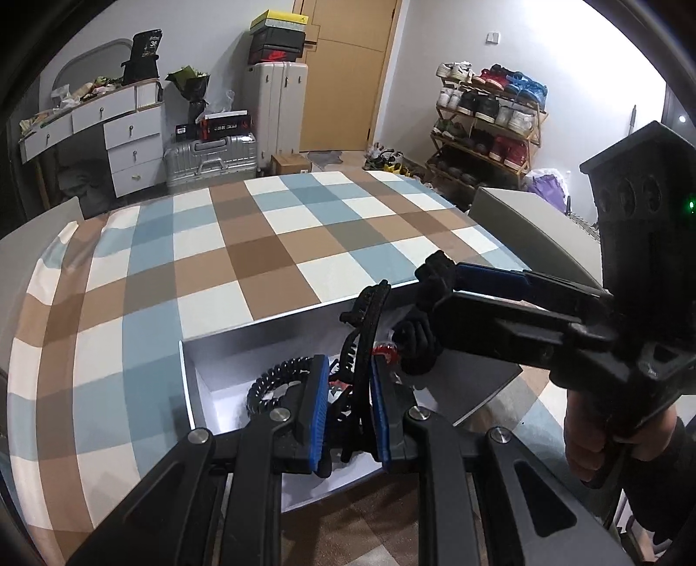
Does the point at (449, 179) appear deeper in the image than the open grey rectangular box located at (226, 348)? yes
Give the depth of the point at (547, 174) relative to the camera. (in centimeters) I'd estimate 100.6 cm.
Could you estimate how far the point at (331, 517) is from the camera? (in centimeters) Estimated at 12.0 cm.
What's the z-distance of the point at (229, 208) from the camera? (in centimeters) Looks like 34.2 cm.
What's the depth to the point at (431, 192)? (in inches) The depth is 19.8 in.
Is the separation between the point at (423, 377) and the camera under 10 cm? no
